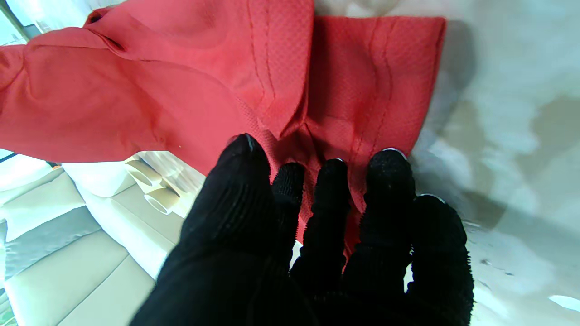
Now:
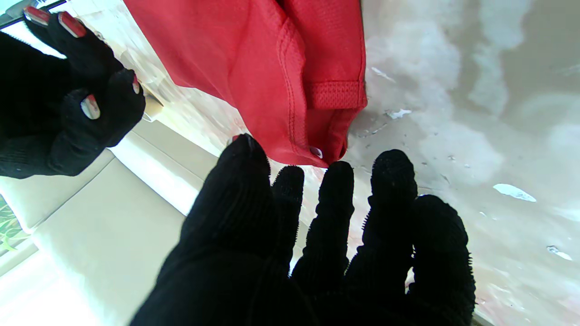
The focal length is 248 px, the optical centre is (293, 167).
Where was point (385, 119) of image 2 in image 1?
hidden
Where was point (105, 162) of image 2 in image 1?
[118, 260]
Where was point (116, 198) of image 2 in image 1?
[125, 301]
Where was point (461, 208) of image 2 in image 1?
[516, 320]
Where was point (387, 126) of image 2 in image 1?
hidden
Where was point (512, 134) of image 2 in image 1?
[554, 241]
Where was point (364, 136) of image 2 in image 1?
hidden
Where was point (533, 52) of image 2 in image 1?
[552, 159]
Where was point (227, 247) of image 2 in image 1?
on the gripper
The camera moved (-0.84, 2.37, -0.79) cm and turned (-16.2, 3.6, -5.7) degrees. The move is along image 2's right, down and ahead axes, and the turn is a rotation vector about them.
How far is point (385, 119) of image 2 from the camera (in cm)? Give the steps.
In image 1: hidden, so can't triangulate
Depth ≈ 14.9 cm
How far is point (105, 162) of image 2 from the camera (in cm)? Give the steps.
In image 1: (118, 260)
Lens distortion: small
With the camera's turn undone = (118, 260) rotated by (16.2, -3.6, 5.7) degrees = (99, 170)
Shift in y = 170 - 162 = 8 px, too small to triangulate
Depth ≈ 61.3 cm
